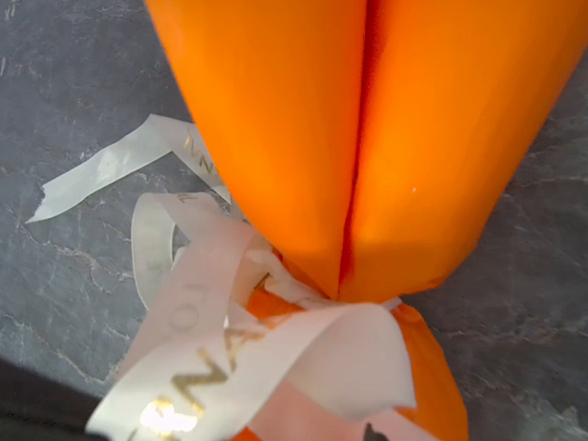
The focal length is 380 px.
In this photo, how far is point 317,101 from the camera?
0.091 meters

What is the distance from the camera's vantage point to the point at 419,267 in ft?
0.353

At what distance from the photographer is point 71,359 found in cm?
27.8

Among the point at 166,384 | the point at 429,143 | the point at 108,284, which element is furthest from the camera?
the point at 108,284

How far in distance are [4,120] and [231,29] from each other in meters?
0.380

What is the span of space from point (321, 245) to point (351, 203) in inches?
0.56

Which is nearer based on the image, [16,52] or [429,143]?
[429,143]

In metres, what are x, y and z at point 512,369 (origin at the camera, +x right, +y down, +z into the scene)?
(0.085, 0.054, 0.147)

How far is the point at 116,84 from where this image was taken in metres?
0.282

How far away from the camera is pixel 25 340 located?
1.014 feet

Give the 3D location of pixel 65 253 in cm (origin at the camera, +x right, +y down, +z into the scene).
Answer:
(-17.4, 2.4, 29.3)

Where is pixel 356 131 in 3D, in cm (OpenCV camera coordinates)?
(1.7, -2.2, 10.3)

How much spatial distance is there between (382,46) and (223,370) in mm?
82

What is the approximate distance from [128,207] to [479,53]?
0.764ft

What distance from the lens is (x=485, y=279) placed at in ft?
0.509

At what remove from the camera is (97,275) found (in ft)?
0.894

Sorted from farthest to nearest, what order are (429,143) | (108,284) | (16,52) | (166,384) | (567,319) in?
1. (16,52)
2. (108,284)
3. (567,319)
4. (429,143)
5. (166,384)

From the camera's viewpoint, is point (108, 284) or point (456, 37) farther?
point (108, 284)

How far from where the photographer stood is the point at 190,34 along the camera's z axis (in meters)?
0.077

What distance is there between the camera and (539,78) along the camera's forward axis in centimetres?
9.8

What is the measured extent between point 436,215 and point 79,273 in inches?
10.59

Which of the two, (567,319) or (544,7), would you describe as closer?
(544,7)
